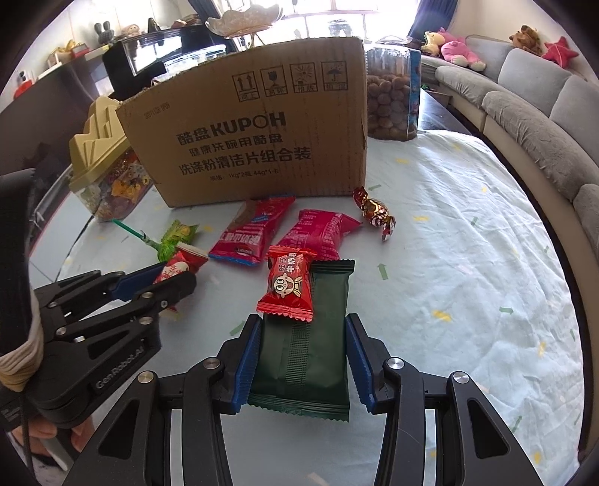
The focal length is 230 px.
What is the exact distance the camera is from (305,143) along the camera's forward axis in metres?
0.171

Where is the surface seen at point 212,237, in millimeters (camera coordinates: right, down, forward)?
(-87, -20, 212)

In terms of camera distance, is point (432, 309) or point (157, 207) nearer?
point (432, 309)

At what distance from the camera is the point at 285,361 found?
99mm

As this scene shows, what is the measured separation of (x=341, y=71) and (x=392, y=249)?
0.141 metres

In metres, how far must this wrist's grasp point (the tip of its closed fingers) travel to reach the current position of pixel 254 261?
0.068

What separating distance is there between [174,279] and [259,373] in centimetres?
8.5

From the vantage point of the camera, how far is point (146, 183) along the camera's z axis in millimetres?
297

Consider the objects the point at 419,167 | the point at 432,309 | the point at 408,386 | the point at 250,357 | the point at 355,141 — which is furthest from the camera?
the point at 419,167

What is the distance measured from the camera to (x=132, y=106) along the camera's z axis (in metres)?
0.133

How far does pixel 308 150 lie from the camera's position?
0.578 feet

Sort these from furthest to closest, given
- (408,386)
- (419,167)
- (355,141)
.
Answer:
(419,167)
(355,141)
(408,386)

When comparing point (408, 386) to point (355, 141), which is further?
point (355, 141)

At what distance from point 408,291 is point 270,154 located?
15.6 cm

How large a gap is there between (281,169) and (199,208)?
113 mm

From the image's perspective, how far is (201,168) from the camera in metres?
0.198

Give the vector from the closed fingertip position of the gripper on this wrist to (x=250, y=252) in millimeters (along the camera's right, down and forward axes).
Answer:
(-42, -40, 48)

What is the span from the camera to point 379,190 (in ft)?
0.717

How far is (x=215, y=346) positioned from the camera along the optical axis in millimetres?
149

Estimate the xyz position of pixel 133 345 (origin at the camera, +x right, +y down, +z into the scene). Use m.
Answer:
(-0.071, 0.037, 0.073)

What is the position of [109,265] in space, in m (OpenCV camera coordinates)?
(-0.248, 0.011, 0.218)

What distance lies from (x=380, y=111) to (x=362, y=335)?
0.948 ft

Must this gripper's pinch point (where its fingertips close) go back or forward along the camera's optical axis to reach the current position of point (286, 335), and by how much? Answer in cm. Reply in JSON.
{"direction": "back", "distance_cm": 2.4}

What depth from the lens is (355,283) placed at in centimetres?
16.4

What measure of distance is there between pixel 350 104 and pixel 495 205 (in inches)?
7.69

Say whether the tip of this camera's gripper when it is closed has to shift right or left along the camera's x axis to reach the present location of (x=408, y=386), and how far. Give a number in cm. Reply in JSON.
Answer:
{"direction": "right", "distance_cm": 3.3}

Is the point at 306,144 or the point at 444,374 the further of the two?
the point at 306,144
